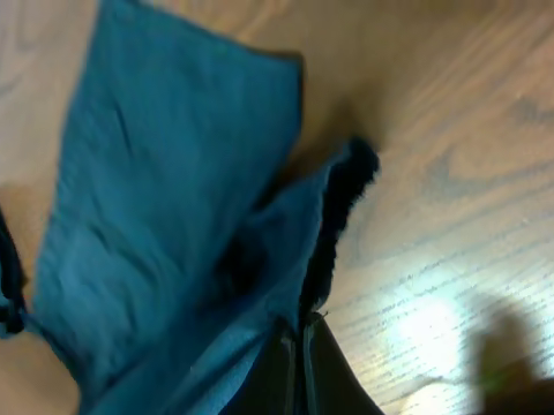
Locate the table with one point. Answer: (509, 137)
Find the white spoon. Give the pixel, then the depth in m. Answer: This image doesn't seem to have a white spoon in it.
